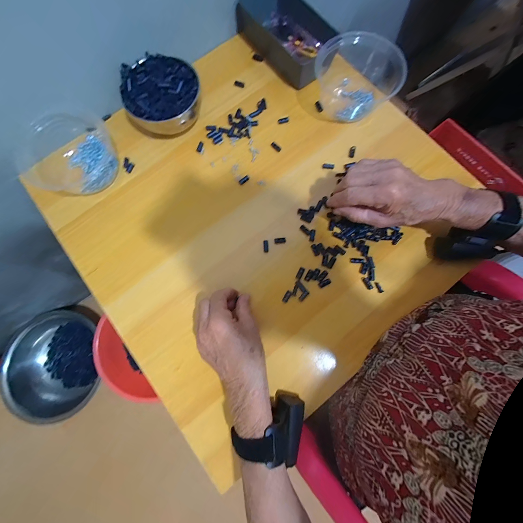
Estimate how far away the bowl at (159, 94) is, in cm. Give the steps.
Opposite edges: (159, 54), (159, 135)
Physical span ~ 13.5 cm
Apparent span = 135 - 54 = 81 px
Focal length ~ 220 px
Depth = focal length * physical span / apparent span = 220 * 13.5 / 81 = 36.7 cm
